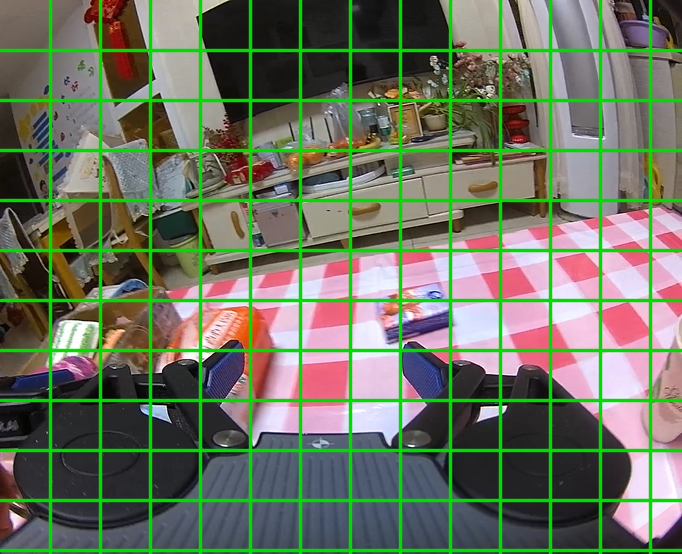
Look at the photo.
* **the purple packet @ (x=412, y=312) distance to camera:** 293 mm.
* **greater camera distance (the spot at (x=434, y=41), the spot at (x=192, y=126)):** The spot at (x=192, y=126).
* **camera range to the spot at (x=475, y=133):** 1115 mm.
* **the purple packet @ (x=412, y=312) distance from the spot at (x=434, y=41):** 1399 mm.
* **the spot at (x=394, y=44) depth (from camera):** 1141 mm.
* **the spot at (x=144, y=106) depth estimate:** 1484 mm.
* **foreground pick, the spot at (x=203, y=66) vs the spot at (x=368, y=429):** The spot at (x=368, y=429).
